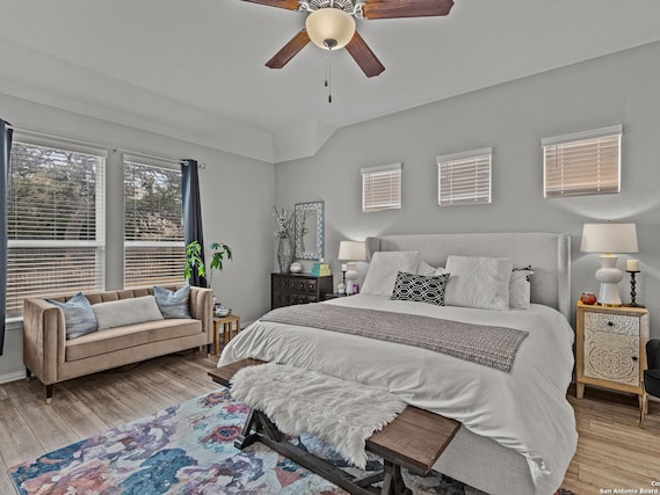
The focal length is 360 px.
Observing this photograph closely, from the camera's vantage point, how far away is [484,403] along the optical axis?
1.67 meters

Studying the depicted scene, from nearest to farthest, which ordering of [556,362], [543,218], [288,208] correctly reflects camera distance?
[556,362]
[543,218]
[288,208]

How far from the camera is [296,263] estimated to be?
5445 millimetres

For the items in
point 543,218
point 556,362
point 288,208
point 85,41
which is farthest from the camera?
point 288,208

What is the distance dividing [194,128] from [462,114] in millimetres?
3307

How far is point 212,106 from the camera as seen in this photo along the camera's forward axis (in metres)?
4.38

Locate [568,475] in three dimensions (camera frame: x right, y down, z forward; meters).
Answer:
(1.33, 1.28, 1.99)

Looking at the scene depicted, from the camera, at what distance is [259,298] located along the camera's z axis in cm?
566

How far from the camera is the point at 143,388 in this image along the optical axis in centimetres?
322

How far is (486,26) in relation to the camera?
109 inches

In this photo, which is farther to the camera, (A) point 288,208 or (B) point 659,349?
(A) point 288,208

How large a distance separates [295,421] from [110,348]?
2336 millimetres

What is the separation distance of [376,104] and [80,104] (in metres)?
3.24

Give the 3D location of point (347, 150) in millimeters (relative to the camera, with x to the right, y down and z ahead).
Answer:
(246, -1376, 5032)

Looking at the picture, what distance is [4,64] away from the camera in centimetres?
310

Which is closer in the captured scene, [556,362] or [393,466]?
[393,466]

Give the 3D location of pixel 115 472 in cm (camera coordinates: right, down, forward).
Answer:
(-123, 129, 204)

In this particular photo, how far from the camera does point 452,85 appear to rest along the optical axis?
3.81 m

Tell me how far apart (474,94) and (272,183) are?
3.30 metres

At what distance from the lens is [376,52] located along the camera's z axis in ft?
10.4

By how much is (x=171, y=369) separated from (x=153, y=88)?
3.01 meters

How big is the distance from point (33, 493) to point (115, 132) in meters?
3.49
